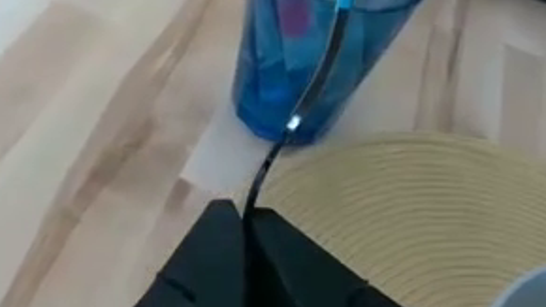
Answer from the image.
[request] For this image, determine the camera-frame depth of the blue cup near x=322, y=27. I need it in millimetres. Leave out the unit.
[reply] 291
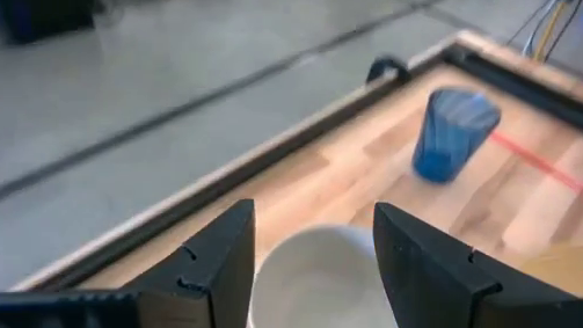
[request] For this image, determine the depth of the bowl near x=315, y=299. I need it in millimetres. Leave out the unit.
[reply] 377
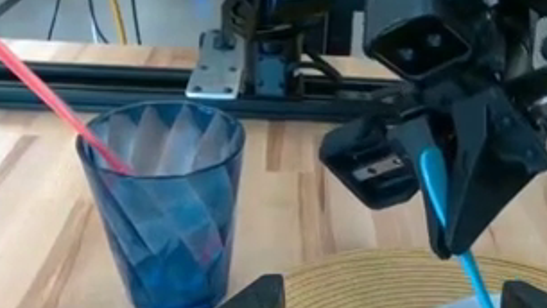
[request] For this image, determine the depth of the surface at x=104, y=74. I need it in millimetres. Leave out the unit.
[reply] 637
